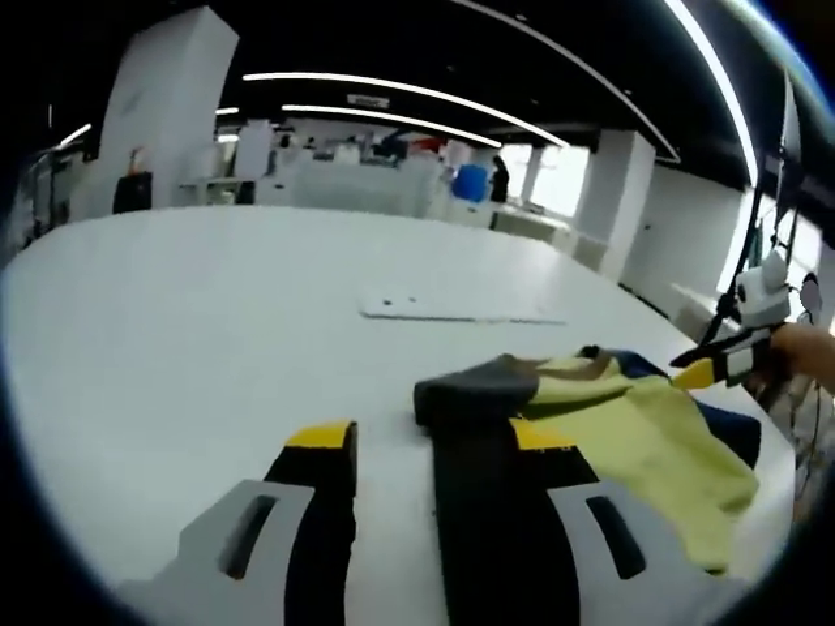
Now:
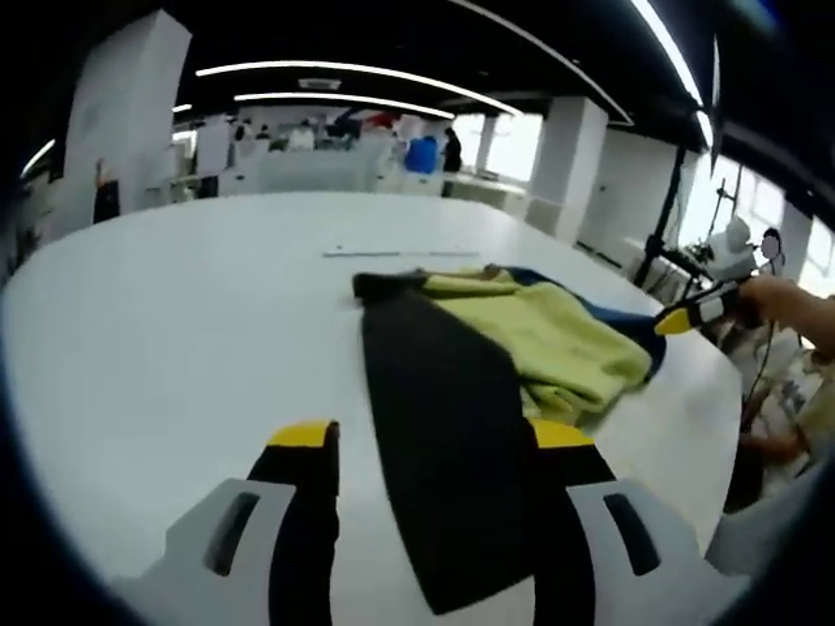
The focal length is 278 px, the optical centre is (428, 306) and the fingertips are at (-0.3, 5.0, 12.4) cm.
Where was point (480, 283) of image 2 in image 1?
[593, 384]
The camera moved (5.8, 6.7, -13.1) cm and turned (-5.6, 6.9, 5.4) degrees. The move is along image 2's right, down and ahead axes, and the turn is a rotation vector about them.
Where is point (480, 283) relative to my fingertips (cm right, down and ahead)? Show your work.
Same point in image 1: (593, 384)
Lens distortion: too large to triangulate
Estimated depth ≈ 36.9 cm
Right of the camera = (x - centre x) * depth / focal length = (480 - 428) * 36.9 / 278 = 6.9 cm
Down from the camera = (y - centre y) * depth / focal length = (283 - 306) * 36.9 / 278 = -3.1 cm
From the fingertips = (right, down, depth) - fingertips = (6.9, -3.1, 36.9) - (-0.3, 5.0, 12.4) = (7.2, -8.1, 24.5) cm
Between the fingers? no
